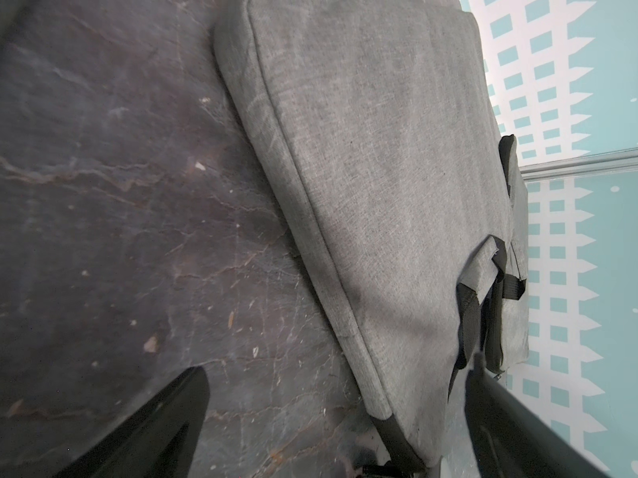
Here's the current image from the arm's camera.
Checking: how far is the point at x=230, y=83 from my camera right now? about 118 millimetres
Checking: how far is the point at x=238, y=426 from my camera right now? about 130 millimetres
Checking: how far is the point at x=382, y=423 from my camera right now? about 165 millimetres
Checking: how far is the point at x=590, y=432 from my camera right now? about 499 millimetres
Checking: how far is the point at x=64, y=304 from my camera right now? about 89 millimetres
